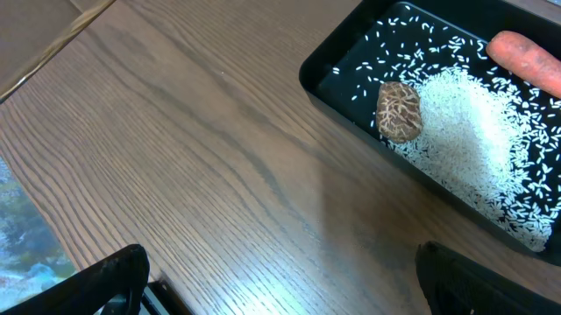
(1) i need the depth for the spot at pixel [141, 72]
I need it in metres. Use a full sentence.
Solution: The range from the camera to the spot at pixel [141, 72] is 0.368 m.
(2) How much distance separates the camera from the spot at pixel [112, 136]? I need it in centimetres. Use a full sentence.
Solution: The estimated depth of the spot at pixel [112, 136] from the camera is 34.5 cm.
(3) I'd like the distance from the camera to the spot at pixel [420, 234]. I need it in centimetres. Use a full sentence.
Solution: Seen from the camera, the spot at pixel [420, 234] lies at a depth of 25.5 cm.
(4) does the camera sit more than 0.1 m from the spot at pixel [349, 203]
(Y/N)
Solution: Y
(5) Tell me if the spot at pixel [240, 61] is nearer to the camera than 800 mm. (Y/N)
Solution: Y
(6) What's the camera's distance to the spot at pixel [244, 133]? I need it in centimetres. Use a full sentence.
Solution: The camera is separated from the spot at pixel [244, 133] by 31.5 cm.
